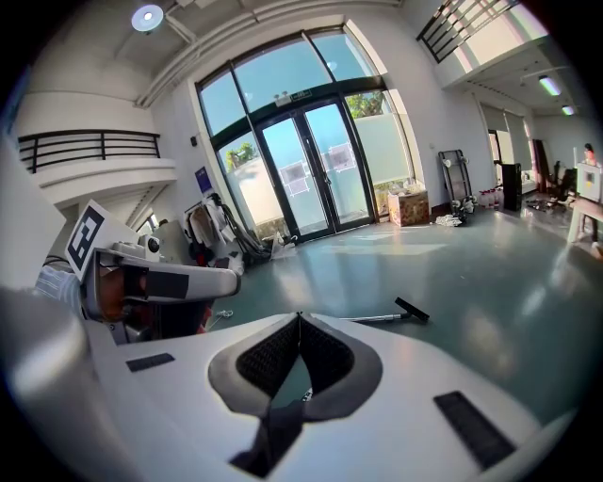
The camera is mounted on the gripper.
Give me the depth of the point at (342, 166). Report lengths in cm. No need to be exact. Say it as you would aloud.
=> Two hundred twenty-nine centimetres.
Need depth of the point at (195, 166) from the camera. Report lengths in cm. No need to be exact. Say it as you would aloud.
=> Two hundred twenty centimetres.
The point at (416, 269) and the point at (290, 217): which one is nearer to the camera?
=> The point at (416, 269).
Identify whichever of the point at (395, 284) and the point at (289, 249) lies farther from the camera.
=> The point at (289, 249).
